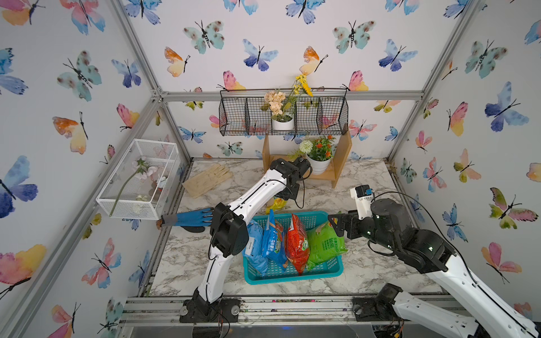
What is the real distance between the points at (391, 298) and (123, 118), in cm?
109.3
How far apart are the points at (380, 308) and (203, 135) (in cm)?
107.9
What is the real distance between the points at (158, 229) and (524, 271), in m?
1.302
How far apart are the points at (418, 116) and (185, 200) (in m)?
1.207
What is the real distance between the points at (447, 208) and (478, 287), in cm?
51.2
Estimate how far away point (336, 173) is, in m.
1.058
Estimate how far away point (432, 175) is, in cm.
93.0
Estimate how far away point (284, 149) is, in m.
1.159
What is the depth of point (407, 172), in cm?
112.0
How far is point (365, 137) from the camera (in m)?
1.143
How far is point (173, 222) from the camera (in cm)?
94.5
